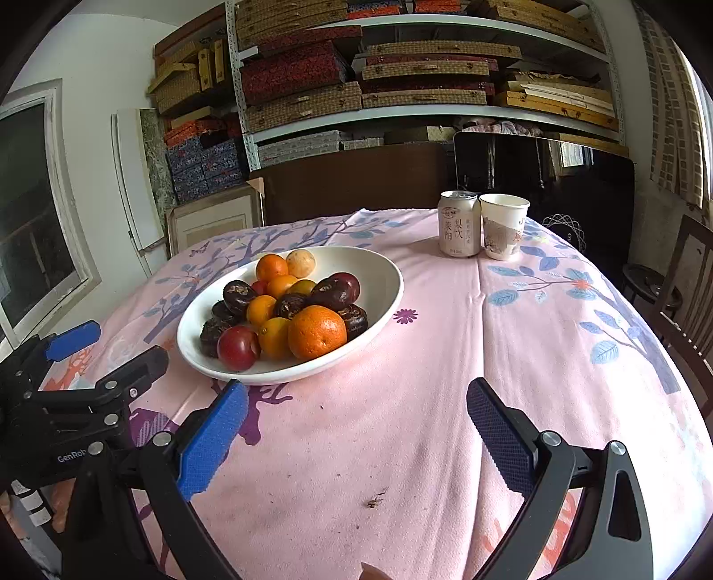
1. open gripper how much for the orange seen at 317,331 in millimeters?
45 mm.
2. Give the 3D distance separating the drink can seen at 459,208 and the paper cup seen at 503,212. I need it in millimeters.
62 mm.
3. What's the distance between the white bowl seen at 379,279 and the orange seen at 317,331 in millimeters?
137 mm.
